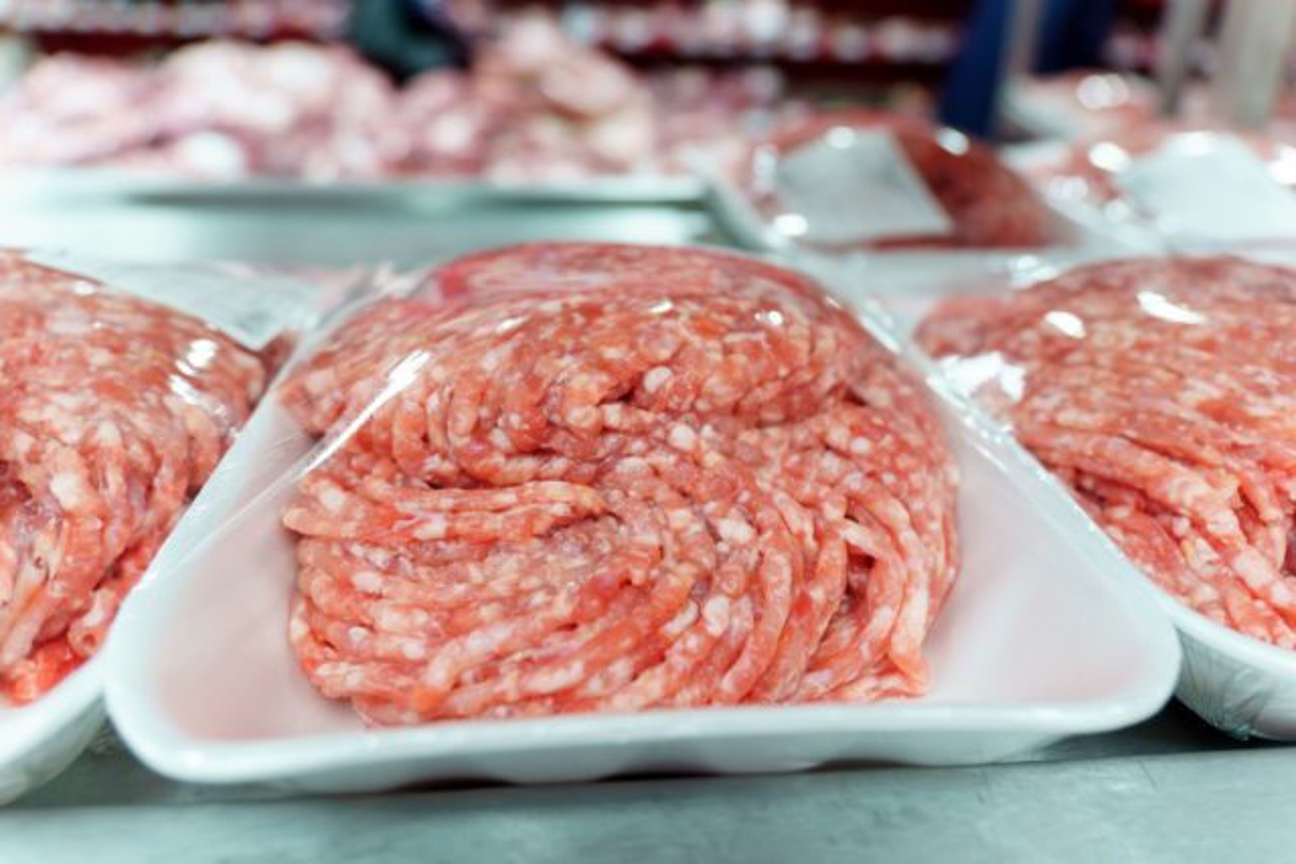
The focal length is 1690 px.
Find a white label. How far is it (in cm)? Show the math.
Location: (203, 294)
Endpoints: (27, 255), (306, 314)
Span in the image = sqrt((306 - 27)^2 + (314 - 255)^2) = 285 px
Physical span ≈ 6.6 cm
Depth = focal length * physical span / span in the image = 1690 * 6.6 / 285 = 39.1 cm
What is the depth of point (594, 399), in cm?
32.4
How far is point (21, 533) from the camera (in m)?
0.32
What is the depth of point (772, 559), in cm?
31.7
